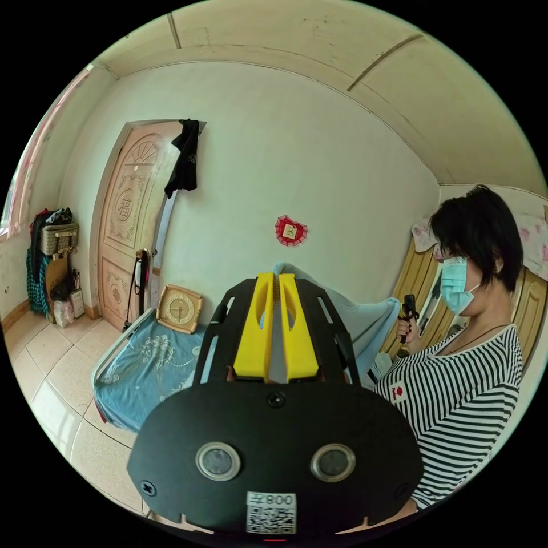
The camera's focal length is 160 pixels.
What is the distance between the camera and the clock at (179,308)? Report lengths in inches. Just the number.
60.1
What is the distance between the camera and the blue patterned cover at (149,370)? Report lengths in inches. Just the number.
36.1
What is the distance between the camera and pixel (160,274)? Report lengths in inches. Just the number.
57.9
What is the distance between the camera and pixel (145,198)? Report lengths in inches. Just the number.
44.3
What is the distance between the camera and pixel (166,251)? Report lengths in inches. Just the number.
56.0
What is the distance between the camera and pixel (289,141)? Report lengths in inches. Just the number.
51.9
